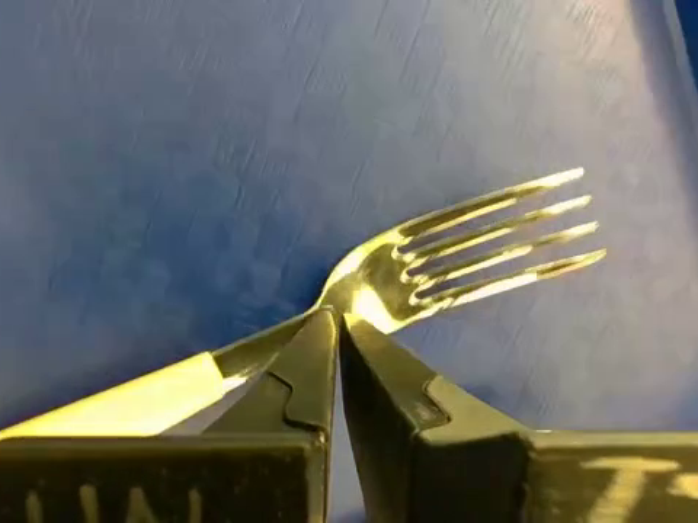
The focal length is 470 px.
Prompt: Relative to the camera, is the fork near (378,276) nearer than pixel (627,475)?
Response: No.

